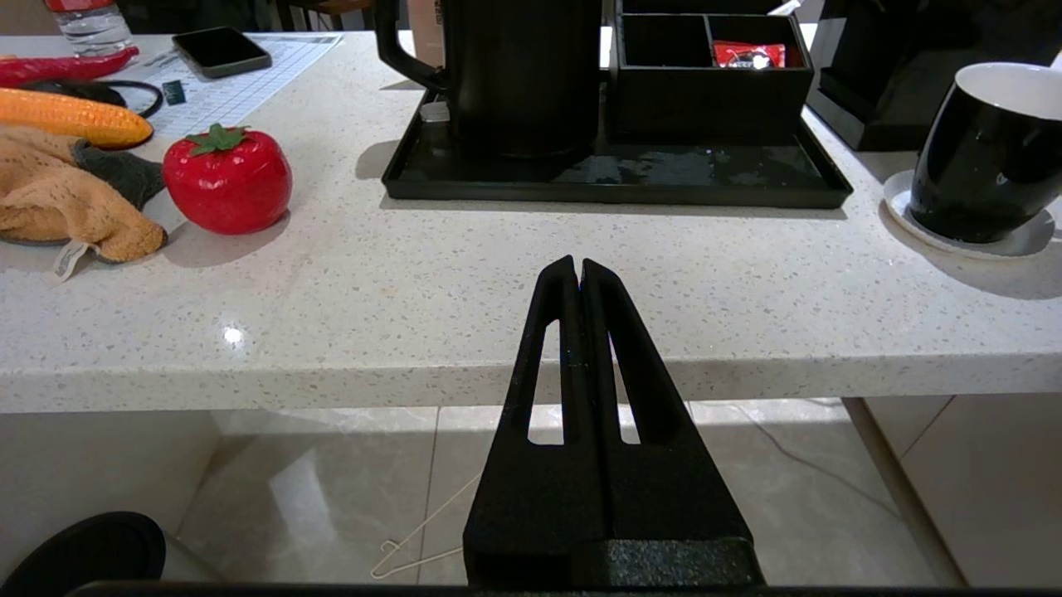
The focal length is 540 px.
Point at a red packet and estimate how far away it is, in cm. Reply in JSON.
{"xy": [739, 55], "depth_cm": 50.4}
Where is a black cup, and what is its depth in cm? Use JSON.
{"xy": [986, 185], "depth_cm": 33.9}
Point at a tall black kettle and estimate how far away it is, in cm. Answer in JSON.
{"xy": [518, 77], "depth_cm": 42.3}
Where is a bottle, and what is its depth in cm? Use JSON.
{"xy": [109, 30], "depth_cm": 65.0}
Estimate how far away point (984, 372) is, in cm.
31.6
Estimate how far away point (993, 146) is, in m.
0.326
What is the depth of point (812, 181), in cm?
43.5
